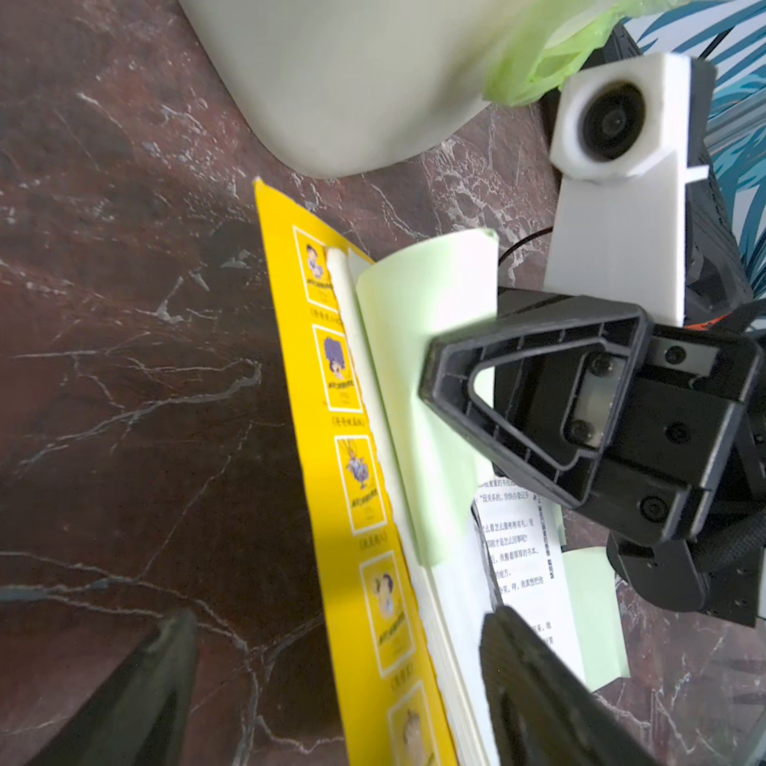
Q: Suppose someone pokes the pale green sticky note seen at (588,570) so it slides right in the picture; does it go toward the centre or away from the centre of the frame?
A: Away from the centre
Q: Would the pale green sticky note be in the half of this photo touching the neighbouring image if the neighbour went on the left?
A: No
